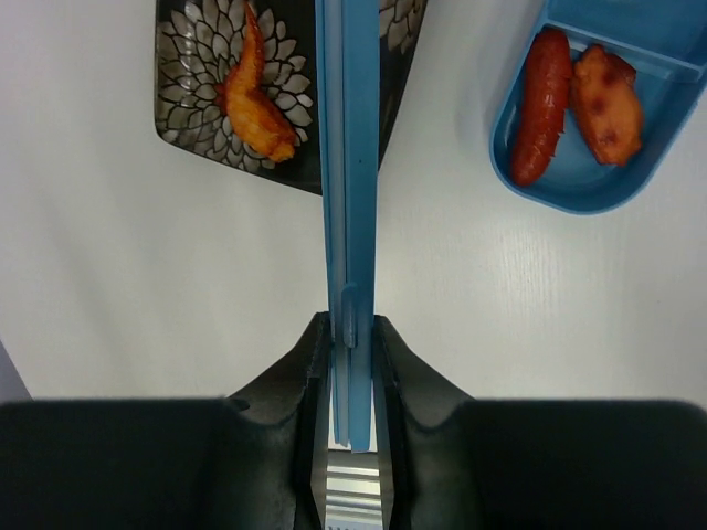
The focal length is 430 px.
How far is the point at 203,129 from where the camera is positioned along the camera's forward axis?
35.4cm

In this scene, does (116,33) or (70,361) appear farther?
(70,361)

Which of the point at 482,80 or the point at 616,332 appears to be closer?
the point at 482,80

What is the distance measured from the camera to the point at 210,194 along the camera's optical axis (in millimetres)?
394

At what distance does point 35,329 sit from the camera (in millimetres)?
530

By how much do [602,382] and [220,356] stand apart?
37.4 cm

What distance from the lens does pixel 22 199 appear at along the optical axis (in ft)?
1.486

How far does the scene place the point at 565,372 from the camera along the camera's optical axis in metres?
0.374

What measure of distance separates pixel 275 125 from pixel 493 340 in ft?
0.837

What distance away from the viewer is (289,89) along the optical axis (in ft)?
1.089

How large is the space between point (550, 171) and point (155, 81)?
0.310 metres

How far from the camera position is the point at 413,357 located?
0.105 meters

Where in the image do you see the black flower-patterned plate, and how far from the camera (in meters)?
(193, 123), 0.354 meters

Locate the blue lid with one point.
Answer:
(348,166)

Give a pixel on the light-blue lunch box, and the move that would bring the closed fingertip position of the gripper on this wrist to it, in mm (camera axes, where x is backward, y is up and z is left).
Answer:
(574,188), offset (-158, 78, -157)

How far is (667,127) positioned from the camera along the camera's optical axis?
0.261 metres

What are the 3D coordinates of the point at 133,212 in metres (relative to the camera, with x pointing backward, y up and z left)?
(-0.424, 0.057, 0.222)

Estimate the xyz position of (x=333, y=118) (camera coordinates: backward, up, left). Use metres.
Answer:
(-0.099, 0.035, 0.006)

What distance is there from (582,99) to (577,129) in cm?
2.7

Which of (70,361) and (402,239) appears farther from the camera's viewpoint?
(70,361)
